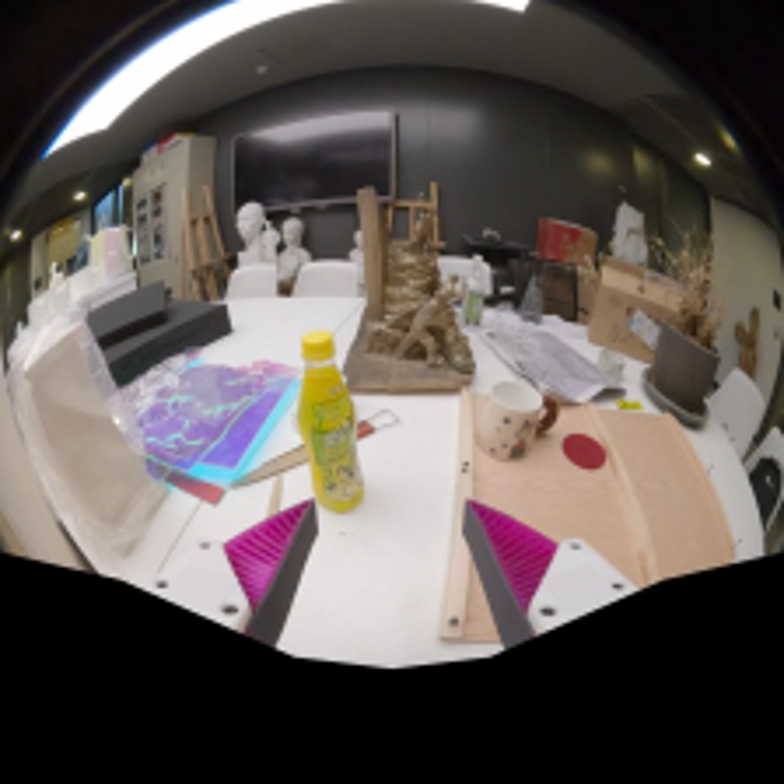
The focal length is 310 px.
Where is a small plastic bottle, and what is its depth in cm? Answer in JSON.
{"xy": [327, 421], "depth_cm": 29.3}
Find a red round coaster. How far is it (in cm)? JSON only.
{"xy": [586, 453], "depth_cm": 44.3}
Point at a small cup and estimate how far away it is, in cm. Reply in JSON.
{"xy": [512, 418], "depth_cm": 40.4}
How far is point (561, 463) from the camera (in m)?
0.428
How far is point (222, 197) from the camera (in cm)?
217.2
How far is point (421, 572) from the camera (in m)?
0.295
